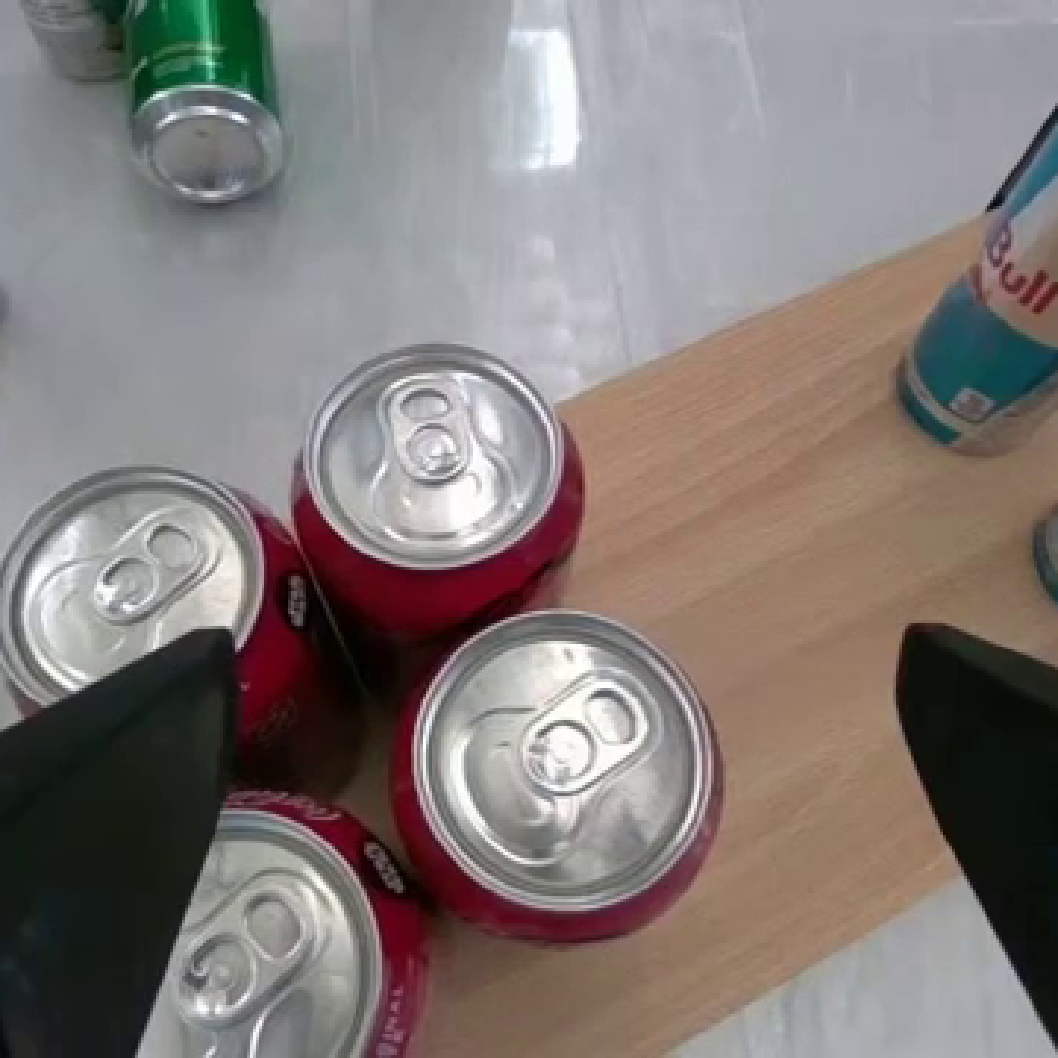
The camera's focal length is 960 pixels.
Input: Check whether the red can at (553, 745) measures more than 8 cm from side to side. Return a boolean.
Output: false
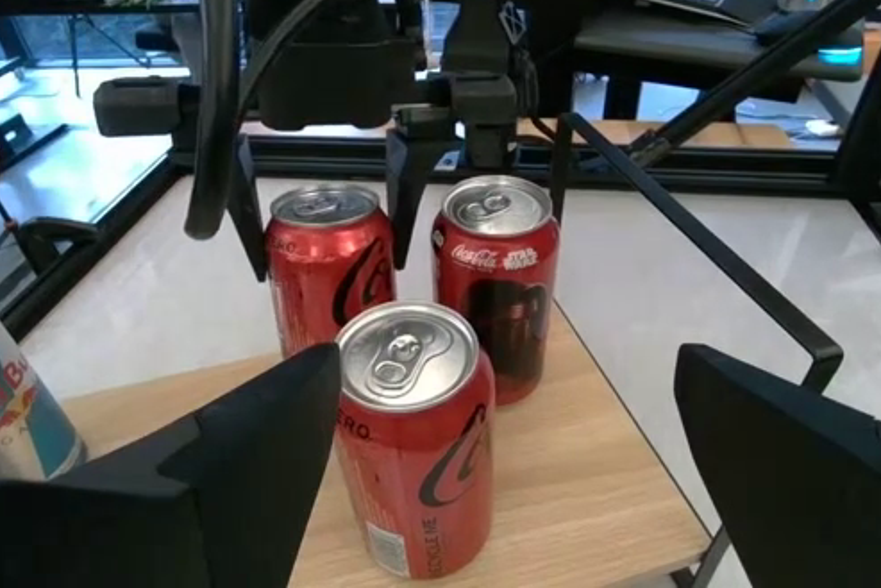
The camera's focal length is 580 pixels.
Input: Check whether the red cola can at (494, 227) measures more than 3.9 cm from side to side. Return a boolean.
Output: true
